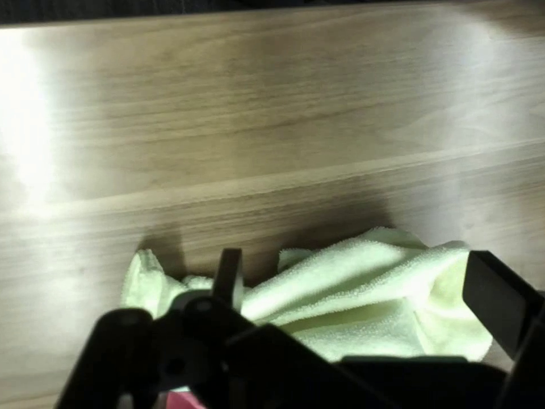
Please report the distance between the lens and the cloth at [366, 283]. Answer: about 27.5 cm
Let me know how far beyond the point at [247, 50] the point at [511, 83] sits along the viewing direction. Answer: about 4.9 cm
Find the depth of the point at [350, 121]. Answer: about 30.0 cm
Measure the point at [350, 121] to the cloth at [366, 283], straight line. Answer: about 11.5 cm
